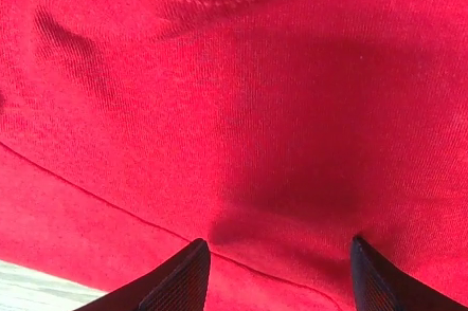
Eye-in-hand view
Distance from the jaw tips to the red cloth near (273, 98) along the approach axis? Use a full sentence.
Projected onto the approach axis, the distance from the fingertips to the red cloth near (273, 98) comes to 12 millimetres.
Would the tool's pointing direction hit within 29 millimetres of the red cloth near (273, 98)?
No
